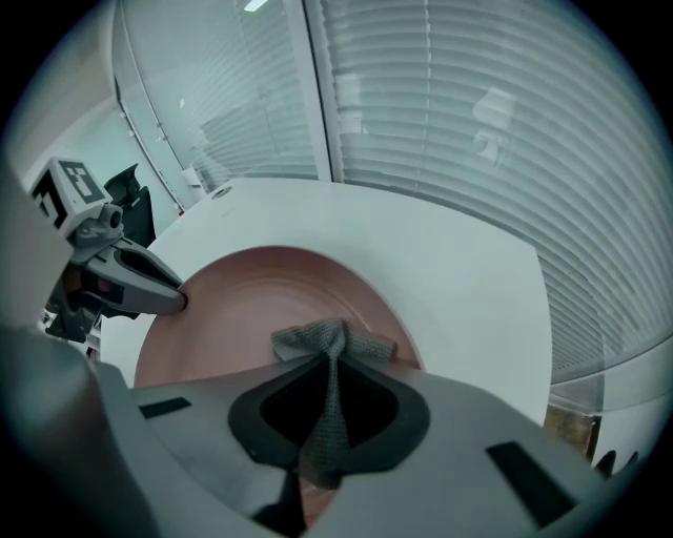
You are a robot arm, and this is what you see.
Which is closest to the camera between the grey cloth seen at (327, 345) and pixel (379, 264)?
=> grey cloth seen at (327, 345)
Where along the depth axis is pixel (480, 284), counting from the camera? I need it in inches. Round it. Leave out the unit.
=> 5
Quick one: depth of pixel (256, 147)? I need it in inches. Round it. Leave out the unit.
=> 13
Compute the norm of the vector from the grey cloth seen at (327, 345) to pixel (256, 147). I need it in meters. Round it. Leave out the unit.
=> 0.48
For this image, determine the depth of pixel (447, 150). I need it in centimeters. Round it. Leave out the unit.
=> 17
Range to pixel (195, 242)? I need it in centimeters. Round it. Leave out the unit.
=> 25
